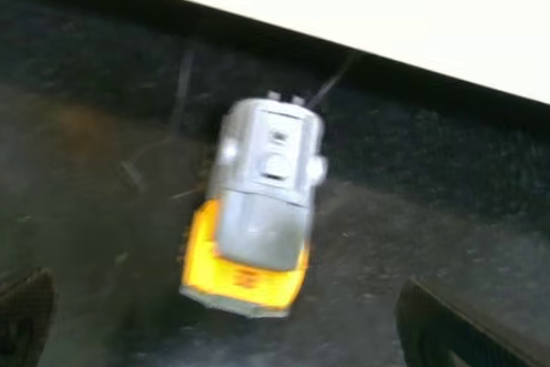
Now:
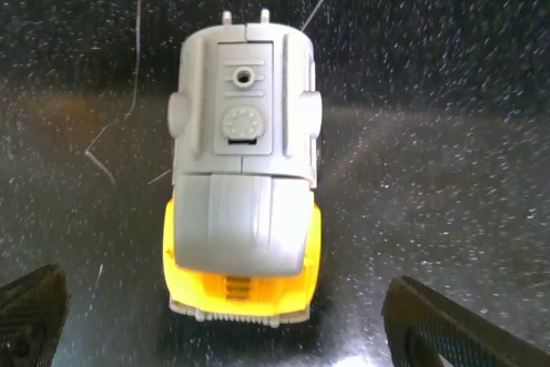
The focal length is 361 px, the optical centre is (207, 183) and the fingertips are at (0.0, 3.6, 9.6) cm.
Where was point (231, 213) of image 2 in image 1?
[259, 221]
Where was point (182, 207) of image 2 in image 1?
[227, 212]
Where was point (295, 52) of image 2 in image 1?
[312, 128]
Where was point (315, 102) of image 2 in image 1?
[320, 163]
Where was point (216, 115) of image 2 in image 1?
[258, 157]
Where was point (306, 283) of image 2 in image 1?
[290, 287]
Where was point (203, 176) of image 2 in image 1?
[243, 194]
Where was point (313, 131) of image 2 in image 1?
[314, 181]
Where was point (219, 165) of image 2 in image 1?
[254, 189]
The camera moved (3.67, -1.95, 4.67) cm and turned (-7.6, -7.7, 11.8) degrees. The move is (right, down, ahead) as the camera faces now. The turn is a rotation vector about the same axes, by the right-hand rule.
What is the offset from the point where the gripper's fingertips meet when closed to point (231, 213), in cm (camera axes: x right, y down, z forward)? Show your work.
In image 1: (259, 221)
Lens distortion: small
Corrected for the turn = (259, 221) rotated by (7.6, 7.7, -11.8) degrees = (311, 157)
Disparity in x = 311 - 231 = 80 px
Pixels from centre = 311 - 207 = 104 px
Depth = (focal length · move right - pixels from centre · move ahead) / disparity = (361 · 3.67 - 104 · 4.67) / 80 = (1324.87 - 485.68) / 80 = 839.19 / 80 = 10.5 cm
Right of the camera = (x - centre x) · depth / focal length = (231 - 207) · 10.5 / 361 = 0.7 cm
Down from the camera = (y - centre y) · depth / focal length = (213 - 183) · 10.5 / 361 = 0.9 cm
From the fingertips = (right, down, depth) - fingertips = (0.7, 0.9, 10.5) - (0.0, 3.6, 9.6) = (0.7, -2.7, 0.9) cm
Between the fingers? no
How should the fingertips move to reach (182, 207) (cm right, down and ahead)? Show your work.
In image 1: (227, 212)
Lens distortion: small
Corrected for the turn = (227, 212) rotated by (7.6, 7.7, -11.8) degrees = (277, 155)
Disparity in x = 277 - 182 = 95 px
Pixels from centre = 277 - 207 = 70 px
Depth = (focal length · move right - pixels from centre · move ahead) / disparity = (361 · 3.67 - 70 · 4.67) / 95 = (1324.87 - 326.9) / 95 = 997.97 / 95 = 10.5 cm
Right of the camera = (x - centre x) · depth / focal length = (182 - 207) · 10.5 / 361 = -0.7 cm
Down from the camera = (y - centre y) · depth / focal length = (207 - 183) · 10.5 / 361 = 0.7 cm
From the fingertips = (right, down, depth) - fingertips = (-0.7, 0.7, 10.5) - (0.0, 3.6, 9.6) = (-0.7, -2.9, 0.9) cm
Between the fingers? no
